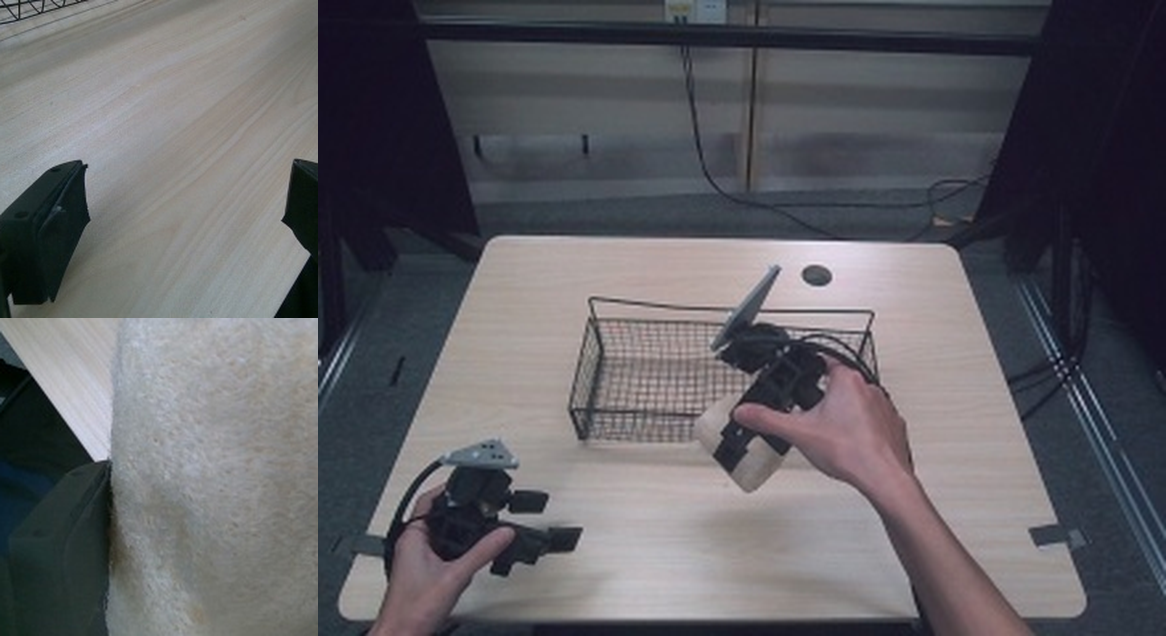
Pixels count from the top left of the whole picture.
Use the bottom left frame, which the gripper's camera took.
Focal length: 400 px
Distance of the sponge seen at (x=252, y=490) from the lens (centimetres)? 6.8 cm
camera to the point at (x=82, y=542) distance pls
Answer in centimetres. 7.7 cm
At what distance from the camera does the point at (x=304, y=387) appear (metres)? 0.063 m
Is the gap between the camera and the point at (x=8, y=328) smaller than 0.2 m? no
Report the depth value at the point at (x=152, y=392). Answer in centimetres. 7.1 cm
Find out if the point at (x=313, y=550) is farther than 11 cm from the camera no
